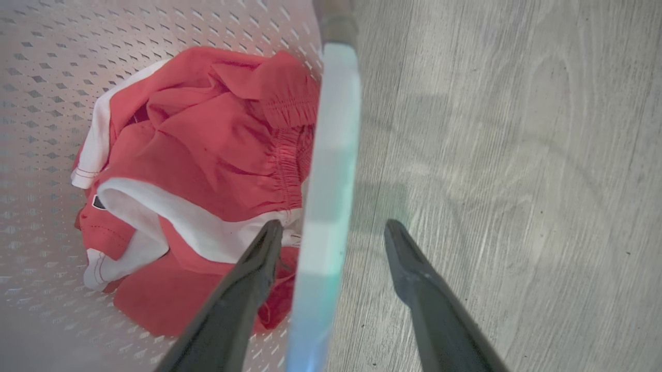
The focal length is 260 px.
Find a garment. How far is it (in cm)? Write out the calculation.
Pixel: (194, 163)
Edge pixels: (169, 334), (207, 47)
Size in the image = sqrt((207 - 169)**2 + (334 - 47)**2) = 290 px
True size ~ 20.0 cm
Depth = focal length * true size / size in the image = 260 * 20.0 / 290 = 17.9 cm
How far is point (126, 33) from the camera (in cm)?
17.1
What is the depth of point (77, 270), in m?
0.207
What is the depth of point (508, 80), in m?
0.190
